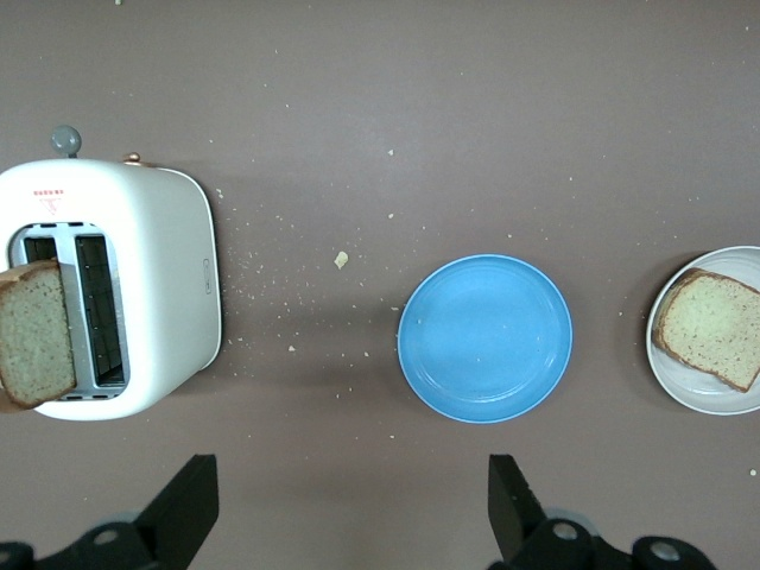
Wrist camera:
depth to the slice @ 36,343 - 34.7 centimeters
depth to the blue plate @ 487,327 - 53.7 centimeters
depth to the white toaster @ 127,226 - 36.8 centimeters
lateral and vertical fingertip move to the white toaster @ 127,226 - left 19.6 centimeters, up 9.5 centimeters
